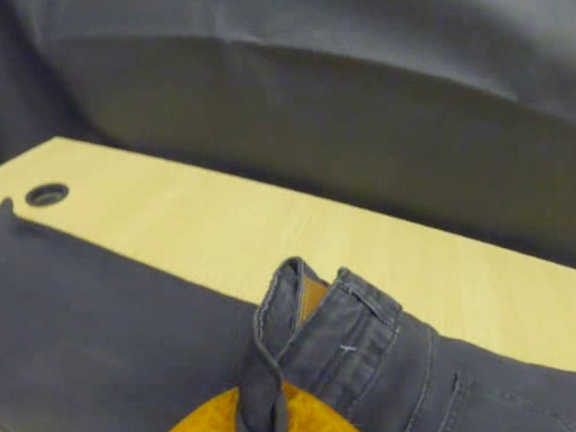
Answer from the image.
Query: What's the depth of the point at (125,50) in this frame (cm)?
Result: Close to 41 cm.
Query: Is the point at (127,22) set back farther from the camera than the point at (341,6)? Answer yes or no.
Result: Yes.
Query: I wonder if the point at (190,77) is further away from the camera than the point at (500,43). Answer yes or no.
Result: Yes.
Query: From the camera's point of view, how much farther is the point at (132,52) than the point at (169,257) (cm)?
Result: The gap is 9 cm.
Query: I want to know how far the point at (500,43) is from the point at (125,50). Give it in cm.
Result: About 45 cm.
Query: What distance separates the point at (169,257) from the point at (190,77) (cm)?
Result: Roughly 26 cm.
